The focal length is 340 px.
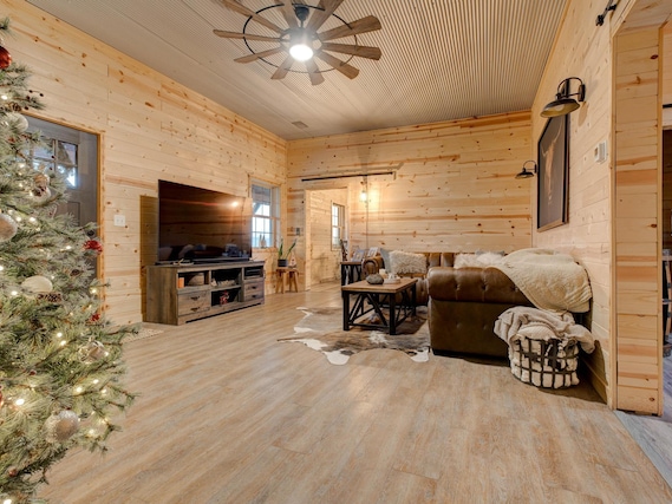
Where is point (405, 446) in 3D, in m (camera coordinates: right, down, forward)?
(0.32, 0.88, 1.52)

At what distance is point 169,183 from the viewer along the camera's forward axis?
4.21 meters

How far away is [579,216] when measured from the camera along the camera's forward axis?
8.18ft

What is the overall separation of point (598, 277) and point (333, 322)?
2.64 meters

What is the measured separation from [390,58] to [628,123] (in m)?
2.84

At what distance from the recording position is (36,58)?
3157mm

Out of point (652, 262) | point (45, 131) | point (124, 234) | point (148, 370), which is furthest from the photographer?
point (124, 234)

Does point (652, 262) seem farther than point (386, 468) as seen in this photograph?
Yes

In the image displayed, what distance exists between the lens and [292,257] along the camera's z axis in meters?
6.74

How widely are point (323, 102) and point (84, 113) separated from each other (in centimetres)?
300

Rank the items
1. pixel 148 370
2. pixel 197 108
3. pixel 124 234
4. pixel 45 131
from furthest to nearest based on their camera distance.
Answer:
pixel 197 108 > pixel 124 234 > pixel 45 131 > pixel 148 370

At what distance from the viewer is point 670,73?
2.75m

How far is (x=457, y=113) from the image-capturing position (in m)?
5.60

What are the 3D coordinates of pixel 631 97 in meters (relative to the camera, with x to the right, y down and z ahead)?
(1.60, -0.84, 1.77)

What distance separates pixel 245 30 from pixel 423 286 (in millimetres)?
3611

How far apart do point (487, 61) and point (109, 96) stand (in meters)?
4.31

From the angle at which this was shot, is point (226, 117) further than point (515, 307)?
Yes

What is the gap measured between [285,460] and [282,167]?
242 inches

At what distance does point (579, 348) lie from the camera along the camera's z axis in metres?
2.20

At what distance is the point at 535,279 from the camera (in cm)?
233

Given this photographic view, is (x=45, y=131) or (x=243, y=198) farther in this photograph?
(x=243, y=198)

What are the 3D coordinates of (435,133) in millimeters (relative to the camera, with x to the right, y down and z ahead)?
(1787, -2120, 6013)

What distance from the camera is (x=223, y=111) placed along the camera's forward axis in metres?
5.39
